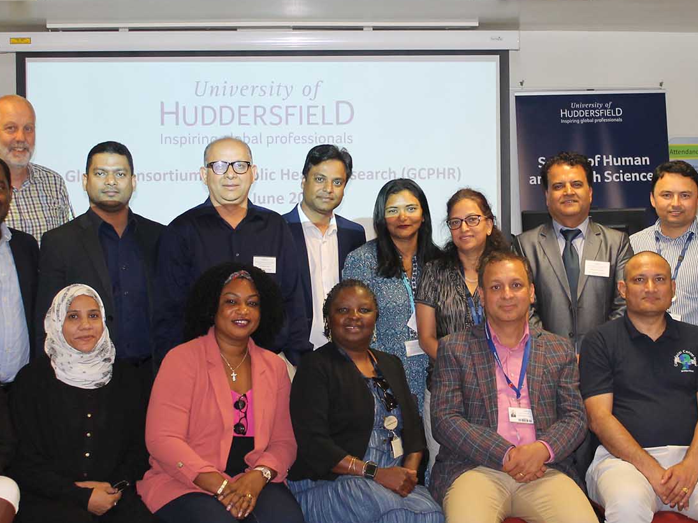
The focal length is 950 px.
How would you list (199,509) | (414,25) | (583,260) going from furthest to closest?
(414,25) → (583,260) → (199,509)

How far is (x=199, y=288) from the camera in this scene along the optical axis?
3.78m

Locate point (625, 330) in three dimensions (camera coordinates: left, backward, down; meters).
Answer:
(-1.07, -3.65, 0.27)

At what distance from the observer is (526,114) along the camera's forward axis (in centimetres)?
653

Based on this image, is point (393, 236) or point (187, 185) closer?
point (393, 236)

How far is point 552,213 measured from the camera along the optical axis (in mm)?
4123

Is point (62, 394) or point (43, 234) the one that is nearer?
point (62, 394)

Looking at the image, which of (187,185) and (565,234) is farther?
(187,185)

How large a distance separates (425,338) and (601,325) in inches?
28.2

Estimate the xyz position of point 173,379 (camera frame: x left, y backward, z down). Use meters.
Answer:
(0.63, -3.52, 0.42)

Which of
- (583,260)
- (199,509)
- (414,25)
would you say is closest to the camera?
(199,509)

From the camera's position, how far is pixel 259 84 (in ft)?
20.6

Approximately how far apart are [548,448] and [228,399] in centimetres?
119

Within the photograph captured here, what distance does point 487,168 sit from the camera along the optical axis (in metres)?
6.31

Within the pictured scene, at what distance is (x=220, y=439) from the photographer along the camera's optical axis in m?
3.54

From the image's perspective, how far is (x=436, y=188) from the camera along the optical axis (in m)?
6.30

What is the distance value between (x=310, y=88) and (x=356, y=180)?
67cm

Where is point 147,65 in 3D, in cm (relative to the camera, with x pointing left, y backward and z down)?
(130, -628, -127)

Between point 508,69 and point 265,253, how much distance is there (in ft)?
9.89

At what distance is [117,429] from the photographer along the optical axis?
3.56 meters

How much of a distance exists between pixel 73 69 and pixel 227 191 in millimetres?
2686

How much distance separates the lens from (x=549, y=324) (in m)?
3.98

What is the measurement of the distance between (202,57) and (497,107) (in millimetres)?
1964
